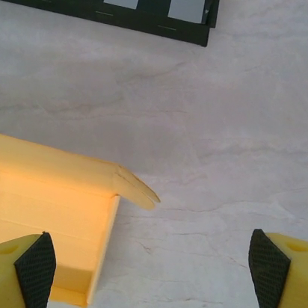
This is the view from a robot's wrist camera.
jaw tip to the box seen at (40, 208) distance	25.5 centimeters.
